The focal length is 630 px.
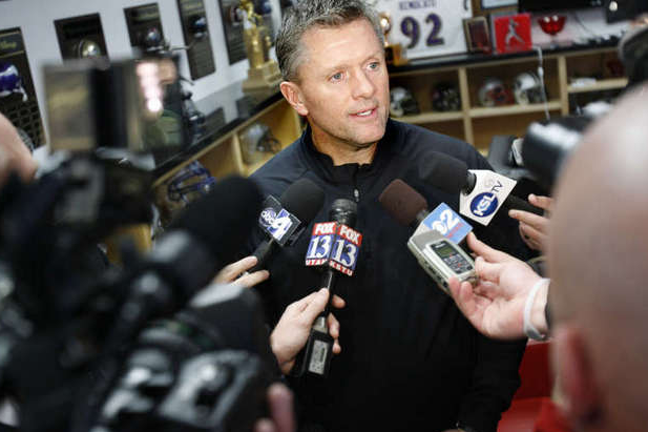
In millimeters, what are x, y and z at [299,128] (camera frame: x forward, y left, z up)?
(4353, 167, 602)

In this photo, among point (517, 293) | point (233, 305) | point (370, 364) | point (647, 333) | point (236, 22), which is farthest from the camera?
point (236, 22)

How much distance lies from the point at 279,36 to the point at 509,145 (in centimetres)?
105

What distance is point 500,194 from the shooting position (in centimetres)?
154

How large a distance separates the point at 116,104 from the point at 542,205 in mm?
1282

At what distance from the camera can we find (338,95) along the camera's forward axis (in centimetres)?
172

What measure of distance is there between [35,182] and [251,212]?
0.80 feet

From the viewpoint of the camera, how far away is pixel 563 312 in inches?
23.2

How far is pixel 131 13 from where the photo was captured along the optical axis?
3296 mm

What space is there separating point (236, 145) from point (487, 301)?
2.32 metres

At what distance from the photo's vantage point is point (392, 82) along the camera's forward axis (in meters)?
5.35

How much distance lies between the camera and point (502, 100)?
5.00m

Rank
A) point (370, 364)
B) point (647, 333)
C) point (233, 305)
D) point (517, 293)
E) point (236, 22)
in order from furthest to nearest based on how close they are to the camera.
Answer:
point (236, 22), point (370, 364), point (517, 293), point (233, 305), point (647, 333)

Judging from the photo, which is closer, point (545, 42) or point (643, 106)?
point (643, 106)

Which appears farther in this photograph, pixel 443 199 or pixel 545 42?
pixel 545 42

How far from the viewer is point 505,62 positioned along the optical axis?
483 cm

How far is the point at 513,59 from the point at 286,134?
73.1 inches

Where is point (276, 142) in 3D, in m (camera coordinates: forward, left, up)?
(4.10, 0.31, 0.48)

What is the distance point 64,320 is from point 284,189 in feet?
4.04

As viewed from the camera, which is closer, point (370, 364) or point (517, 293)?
point (517, 293)

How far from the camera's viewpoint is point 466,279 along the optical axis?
130 centimetres

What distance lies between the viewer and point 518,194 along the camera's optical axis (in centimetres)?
203

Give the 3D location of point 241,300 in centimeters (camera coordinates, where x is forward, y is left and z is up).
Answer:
(72, 9, -10)
